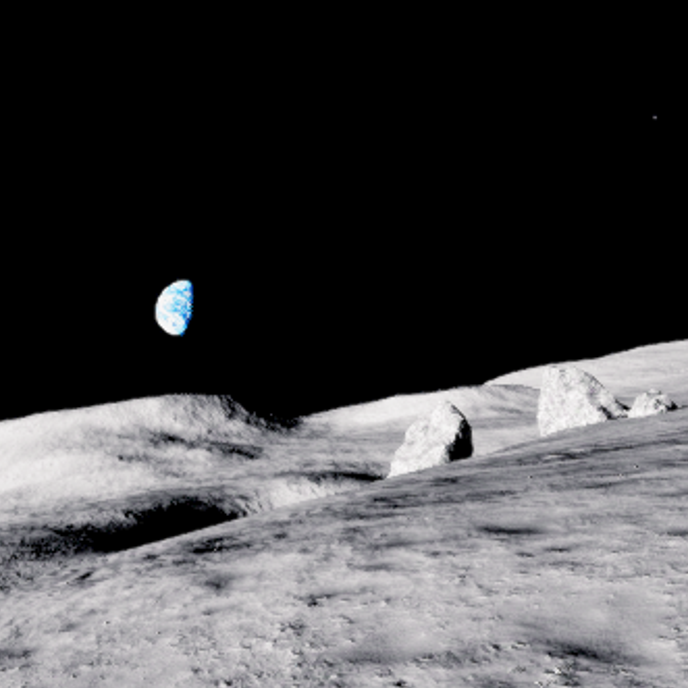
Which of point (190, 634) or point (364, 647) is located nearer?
point (364, 647)

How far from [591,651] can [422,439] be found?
5025cm

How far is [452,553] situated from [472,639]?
2.95 m

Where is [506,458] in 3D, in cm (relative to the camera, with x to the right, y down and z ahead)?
(541, 377, 2294)

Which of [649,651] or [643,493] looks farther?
[643,493]

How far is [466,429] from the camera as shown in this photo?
5441 cm

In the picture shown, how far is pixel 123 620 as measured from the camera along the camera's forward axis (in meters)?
8.89

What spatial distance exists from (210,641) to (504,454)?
69.7 ft

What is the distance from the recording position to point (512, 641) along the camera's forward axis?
5461 mm

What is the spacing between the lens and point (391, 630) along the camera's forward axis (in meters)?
6.24

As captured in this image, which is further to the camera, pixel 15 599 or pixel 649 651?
pixel 15 599

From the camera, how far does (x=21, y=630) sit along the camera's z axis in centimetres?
959

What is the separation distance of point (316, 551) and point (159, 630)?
301cm

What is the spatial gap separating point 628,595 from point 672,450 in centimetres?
956

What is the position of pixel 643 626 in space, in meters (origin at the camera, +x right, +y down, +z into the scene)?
(2.22, 2.08, 5.24)

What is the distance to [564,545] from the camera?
7.92 meters

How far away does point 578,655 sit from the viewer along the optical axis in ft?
16.3

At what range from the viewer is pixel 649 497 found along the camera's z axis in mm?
9549

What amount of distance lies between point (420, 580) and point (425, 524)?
11.0 feet

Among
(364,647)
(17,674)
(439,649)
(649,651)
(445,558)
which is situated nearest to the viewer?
(649,651)

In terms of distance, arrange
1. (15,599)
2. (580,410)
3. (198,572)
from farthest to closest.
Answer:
1. (580,410)
2. (15,599)
3. (198,572)

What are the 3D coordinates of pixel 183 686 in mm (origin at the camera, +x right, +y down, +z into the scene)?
(-1361, 2871, 5887)

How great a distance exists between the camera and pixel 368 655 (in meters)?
5.76
